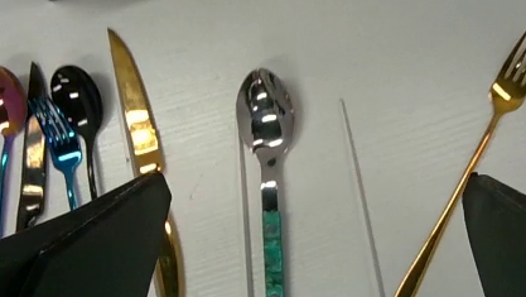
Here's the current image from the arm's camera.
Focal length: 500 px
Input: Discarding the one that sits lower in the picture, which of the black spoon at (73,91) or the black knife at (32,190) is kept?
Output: the black spoon
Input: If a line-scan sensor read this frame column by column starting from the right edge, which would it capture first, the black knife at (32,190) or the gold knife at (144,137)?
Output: the gold knife
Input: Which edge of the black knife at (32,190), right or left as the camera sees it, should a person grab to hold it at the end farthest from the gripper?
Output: left
